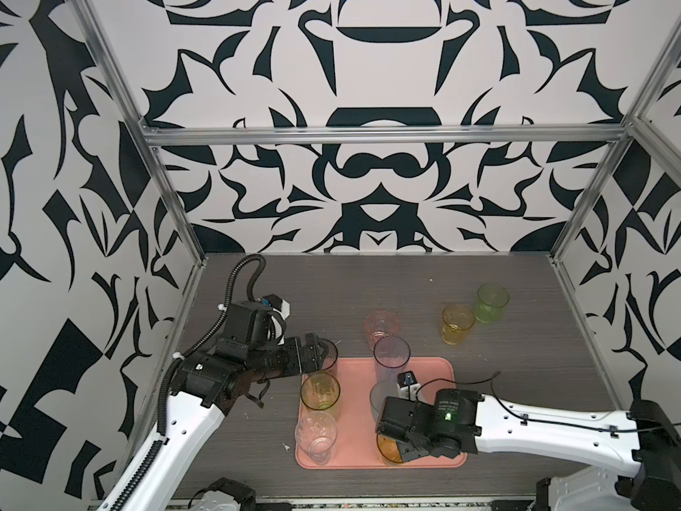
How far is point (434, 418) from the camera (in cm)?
52.2
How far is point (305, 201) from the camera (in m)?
1.133
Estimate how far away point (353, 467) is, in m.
0.823
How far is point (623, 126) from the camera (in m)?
0.947
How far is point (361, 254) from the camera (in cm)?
128.2
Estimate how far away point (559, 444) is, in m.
0.453
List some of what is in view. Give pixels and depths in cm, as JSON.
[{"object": "tall clear glass", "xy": [317, 437], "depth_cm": 84.8}]
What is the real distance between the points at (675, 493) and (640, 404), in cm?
9.3
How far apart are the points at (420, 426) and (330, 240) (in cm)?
80.9
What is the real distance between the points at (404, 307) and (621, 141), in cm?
69.9
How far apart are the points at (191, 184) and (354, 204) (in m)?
0.467
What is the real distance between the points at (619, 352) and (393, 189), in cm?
75.0
